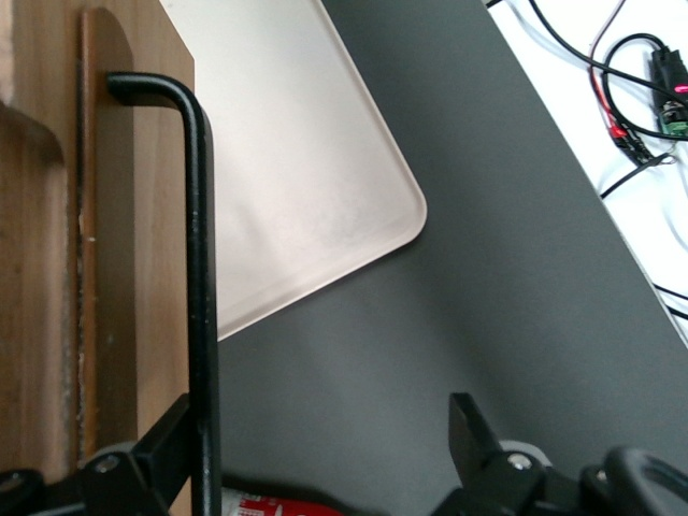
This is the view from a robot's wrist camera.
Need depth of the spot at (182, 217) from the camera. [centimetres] About 20.8 centimetres.
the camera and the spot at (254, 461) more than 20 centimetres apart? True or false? True.
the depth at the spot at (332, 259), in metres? About 0.405 metres.
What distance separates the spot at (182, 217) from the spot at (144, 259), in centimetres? About 4.8 centimetres.
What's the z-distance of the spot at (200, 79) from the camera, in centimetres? About 40.4 centimetres.
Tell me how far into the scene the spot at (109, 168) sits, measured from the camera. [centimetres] About 14.2 centimetres.
